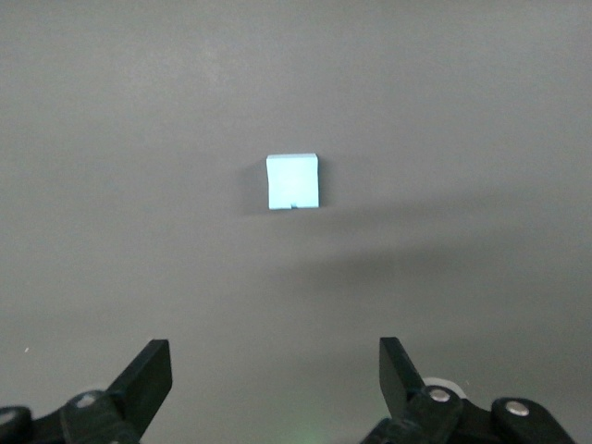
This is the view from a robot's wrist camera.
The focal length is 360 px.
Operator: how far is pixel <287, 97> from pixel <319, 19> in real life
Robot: 9.9cm.
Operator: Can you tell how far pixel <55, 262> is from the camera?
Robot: 51.0cm.
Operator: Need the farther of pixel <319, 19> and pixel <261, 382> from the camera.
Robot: Pixel <261, 382>.
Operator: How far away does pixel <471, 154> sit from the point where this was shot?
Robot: 48.0cm.
